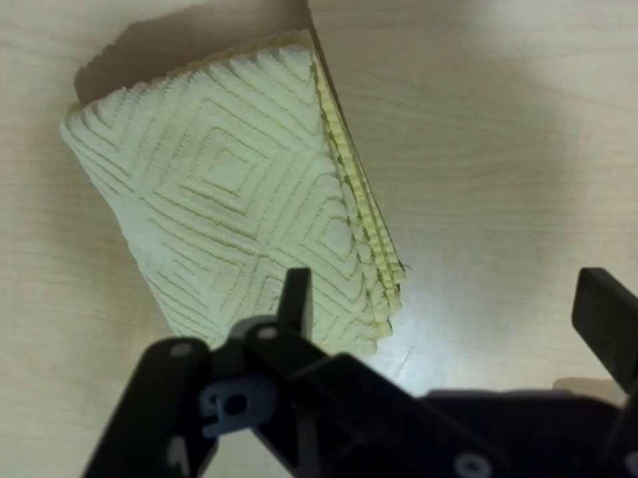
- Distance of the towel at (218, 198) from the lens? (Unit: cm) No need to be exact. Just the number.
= 29
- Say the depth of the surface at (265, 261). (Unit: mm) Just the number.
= 310
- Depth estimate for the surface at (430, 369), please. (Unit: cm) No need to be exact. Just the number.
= 37
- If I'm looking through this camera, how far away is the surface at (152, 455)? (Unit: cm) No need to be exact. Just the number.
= 8
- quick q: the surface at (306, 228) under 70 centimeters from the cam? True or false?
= true
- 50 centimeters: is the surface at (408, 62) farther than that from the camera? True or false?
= false
